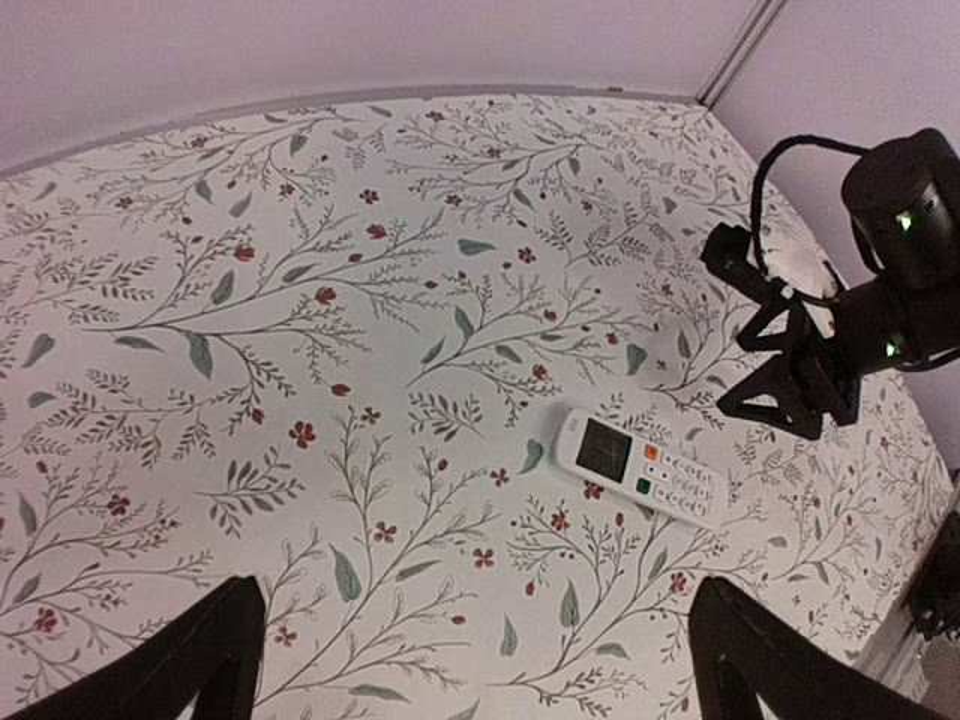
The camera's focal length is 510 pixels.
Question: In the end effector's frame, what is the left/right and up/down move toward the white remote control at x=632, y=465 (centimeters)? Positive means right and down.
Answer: [10.6, 12.4]

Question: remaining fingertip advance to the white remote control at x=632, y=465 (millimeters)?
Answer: 210

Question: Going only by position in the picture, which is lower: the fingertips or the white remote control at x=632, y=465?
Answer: the fingertips

